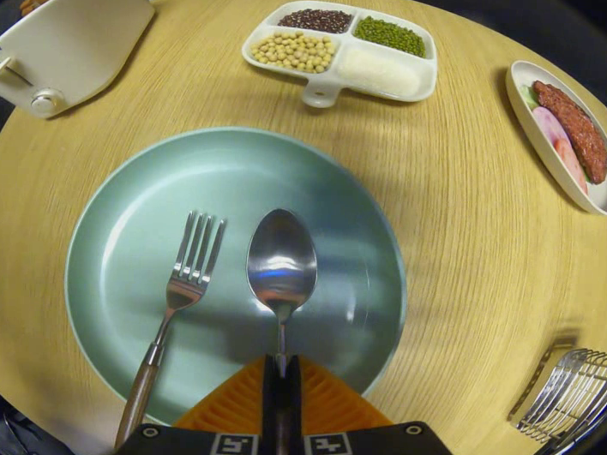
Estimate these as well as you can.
<question>Give the range difference of the point at (x=159, y=67) relative to the point at (x=348, y=227). Measure in inches.</question>
<answer>2</answer>
<question>Estimate the distance from the camera to the point at (x=137, y=220). Measure in inches.</question>
<answer>7</answer>
<question>Please tell me the depth of the point at (x=407, y=108) as seen from the camera. Measure in inches.</question>
<answer>8</answer>
<question>How far from the camera would you say the point at (x=426, y=371) is in inches?</question>
<answer>6</answer>
<question>How far are the point at (x=137, y=220) and the point at (x=350, y=241) from each other in inches?</question>
<answer>6</answer>
